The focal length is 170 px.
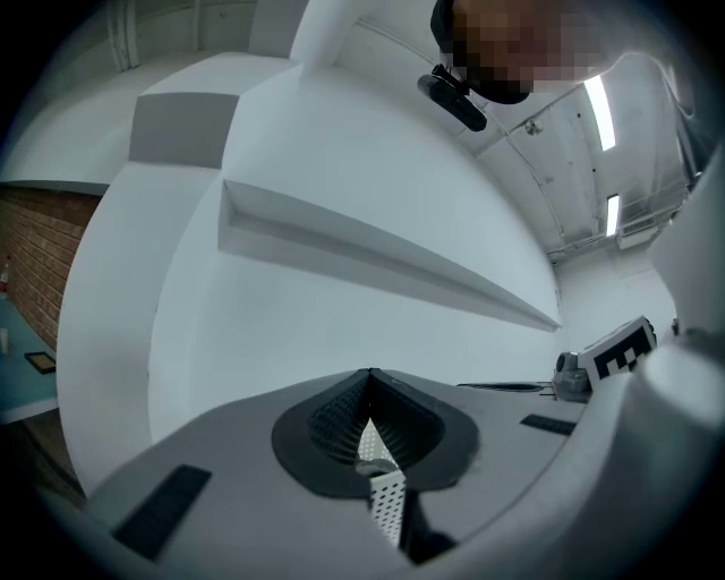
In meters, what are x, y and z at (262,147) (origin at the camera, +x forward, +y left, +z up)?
(0.385, 0.312, 0.429)

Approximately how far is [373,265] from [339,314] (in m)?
0.23

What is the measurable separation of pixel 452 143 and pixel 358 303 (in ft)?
5.32

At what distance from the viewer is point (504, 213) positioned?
124.4 centimetres

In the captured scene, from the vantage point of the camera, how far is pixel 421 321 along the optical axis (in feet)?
2.34

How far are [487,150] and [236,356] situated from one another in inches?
93.63

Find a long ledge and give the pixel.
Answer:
[375, 249]

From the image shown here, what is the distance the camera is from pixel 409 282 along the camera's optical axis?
72.5 cm

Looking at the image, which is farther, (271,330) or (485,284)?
(485,284)

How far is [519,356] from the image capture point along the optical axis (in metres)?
1.18

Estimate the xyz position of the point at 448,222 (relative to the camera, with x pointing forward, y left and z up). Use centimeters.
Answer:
(69.5, -37.1, 29.6)

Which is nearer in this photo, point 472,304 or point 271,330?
point 271,330

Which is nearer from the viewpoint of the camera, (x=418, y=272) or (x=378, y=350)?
(x=378, y=350)

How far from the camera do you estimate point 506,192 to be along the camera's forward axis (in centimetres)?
158.7

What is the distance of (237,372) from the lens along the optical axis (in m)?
0.38

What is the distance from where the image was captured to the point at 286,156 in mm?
415

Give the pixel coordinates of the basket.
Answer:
[386,503]

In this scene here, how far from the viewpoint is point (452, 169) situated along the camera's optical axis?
0.91m

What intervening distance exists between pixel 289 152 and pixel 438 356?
0.98 meters
